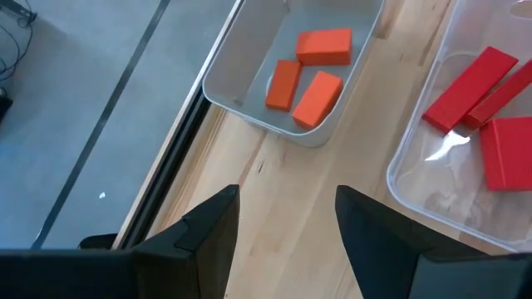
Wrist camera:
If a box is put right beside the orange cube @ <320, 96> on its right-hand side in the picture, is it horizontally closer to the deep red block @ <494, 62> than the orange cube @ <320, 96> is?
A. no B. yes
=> B.
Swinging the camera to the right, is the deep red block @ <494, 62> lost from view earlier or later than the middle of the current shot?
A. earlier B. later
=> B.
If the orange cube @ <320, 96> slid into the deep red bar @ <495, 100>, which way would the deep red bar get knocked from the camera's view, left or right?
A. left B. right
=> B.
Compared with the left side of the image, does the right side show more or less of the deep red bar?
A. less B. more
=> B.
